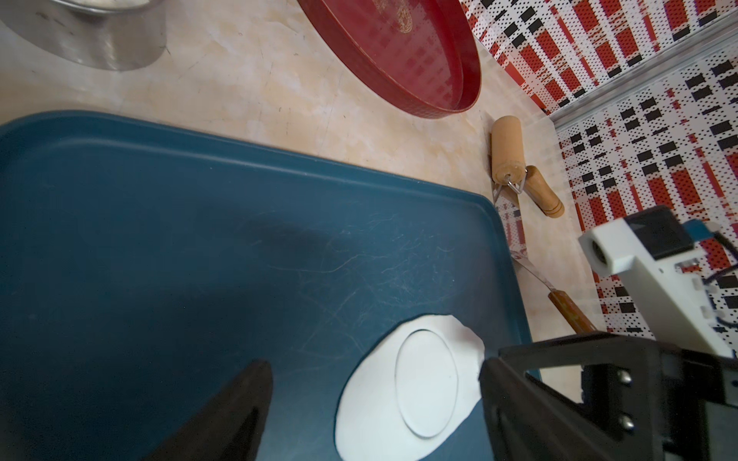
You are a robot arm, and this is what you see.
(1) Which way should the gripper move sideways to bump into the wooden handle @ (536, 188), right or left, from the camera's view?
Solution: right
(2) With y pointing up, when moving the mouse from the wooden handle to the white dough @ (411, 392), is the vertical offset negative or positive?
Solution: negative
(3) If you swept your eyes up from the bottom edge of the picture, which of the wooden handle or the white dough would you come to first?
Solution: the white dough
(4) From the camera's view, which side of the wooden handle should I push, right or left, to slide it toward the white dough?
Solution: right
(5) Using a camera frame where z increases straight out from the lens, is the z value of the wooden handle smaller than that of the white dough?
Solution: no
